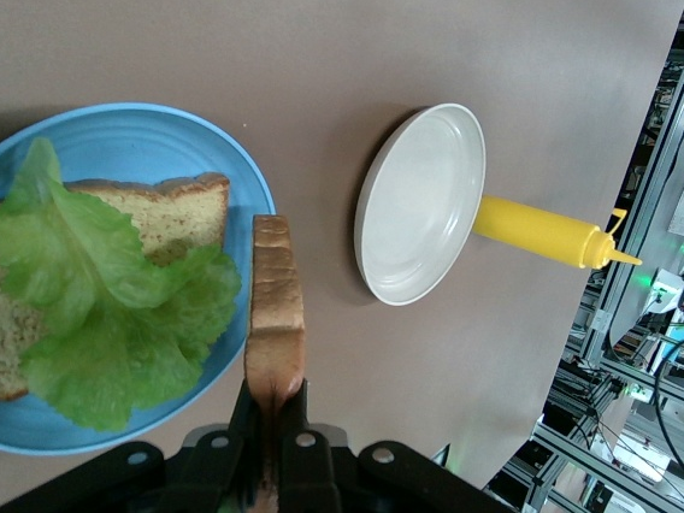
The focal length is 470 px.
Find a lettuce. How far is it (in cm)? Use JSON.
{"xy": [134, 325], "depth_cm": 25.8}
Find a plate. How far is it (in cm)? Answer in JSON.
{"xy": [125, 142], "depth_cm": 25.0}
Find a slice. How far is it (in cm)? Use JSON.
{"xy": [180, 214], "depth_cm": 27.0}
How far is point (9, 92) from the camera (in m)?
0.212
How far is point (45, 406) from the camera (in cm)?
25.9
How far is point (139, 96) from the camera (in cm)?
25.3
